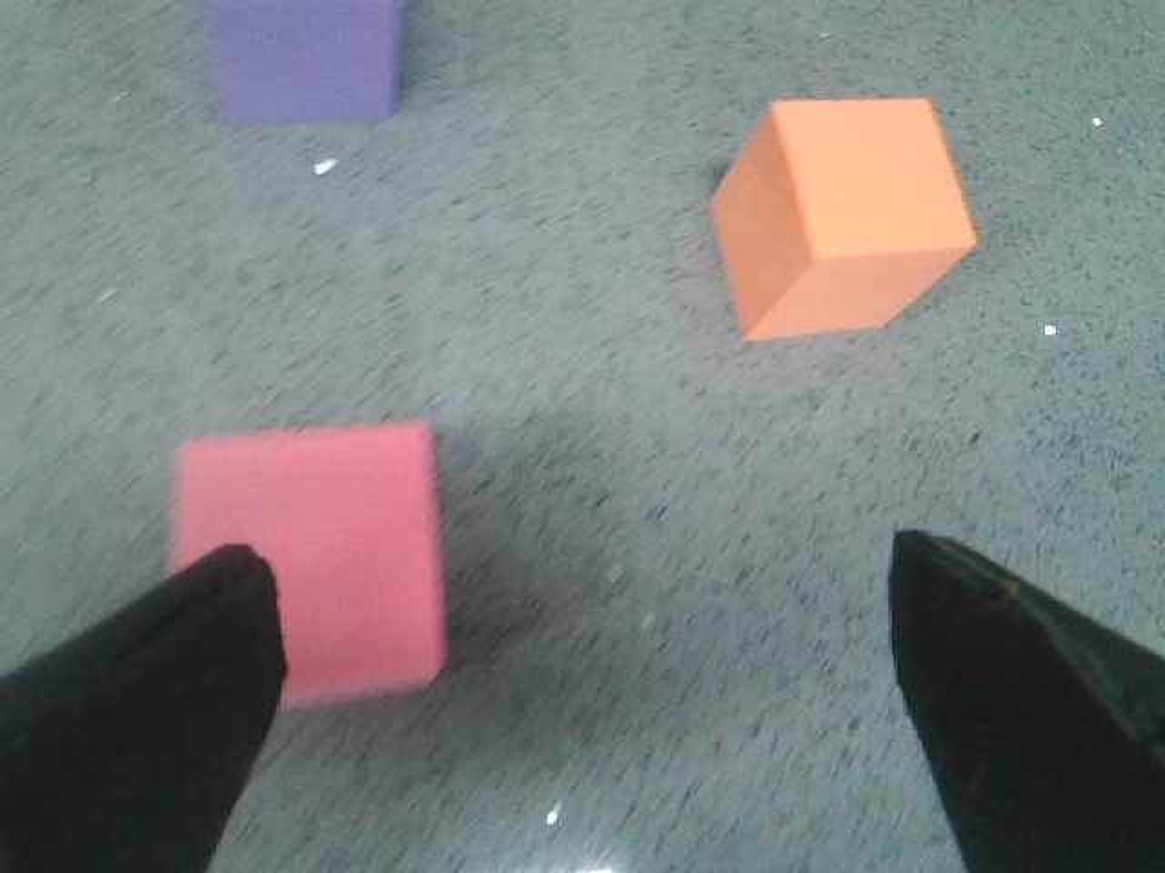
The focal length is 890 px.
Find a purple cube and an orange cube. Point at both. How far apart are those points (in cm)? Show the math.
Purple cube: at (304, 53), depth ≈ 29.3 cm
Orange cube: at (841, 215), depth ≈ 28.2 cm
Difference across the image ≈ 18.1 cm
Depth difference = 29.3 - 28.2 = 1.1 cm
Distance = √(difference across the image² + depth difference²) = √(18.1² + 1.1²) = 18.1 cm
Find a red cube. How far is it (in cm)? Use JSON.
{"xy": [312, 557], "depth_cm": 21.3}
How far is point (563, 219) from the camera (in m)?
0.334
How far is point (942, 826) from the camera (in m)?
0.281
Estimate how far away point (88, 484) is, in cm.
26.6
